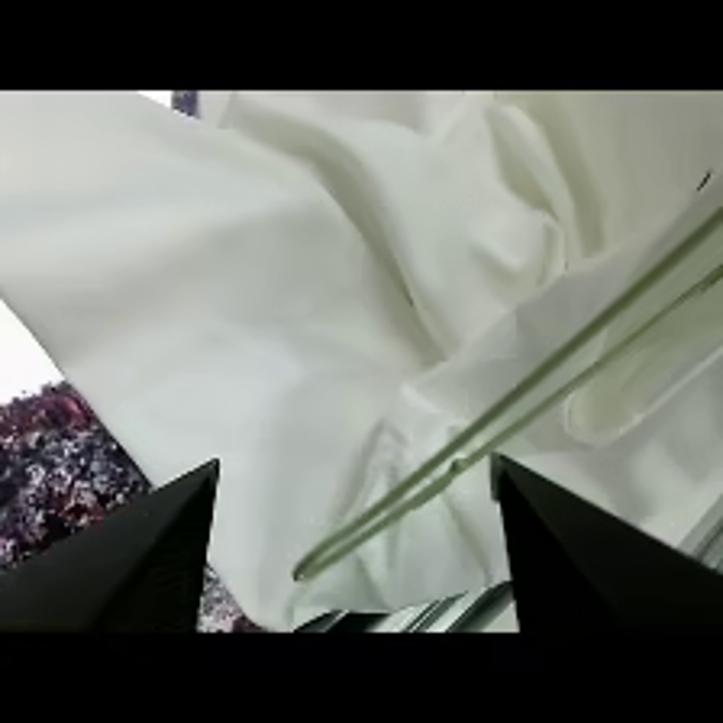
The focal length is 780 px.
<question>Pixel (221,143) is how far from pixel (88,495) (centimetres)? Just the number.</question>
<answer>19</answer>
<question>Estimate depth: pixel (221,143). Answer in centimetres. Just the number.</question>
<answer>41</answer>
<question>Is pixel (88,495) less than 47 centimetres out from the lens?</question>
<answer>yes</answer>
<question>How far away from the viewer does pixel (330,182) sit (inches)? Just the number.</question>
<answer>17</answer>
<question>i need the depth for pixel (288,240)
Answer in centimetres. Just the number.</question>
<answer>42</answer>
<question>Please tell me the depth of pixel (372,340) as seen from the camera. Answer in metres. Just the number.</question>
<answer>0.44</answer>
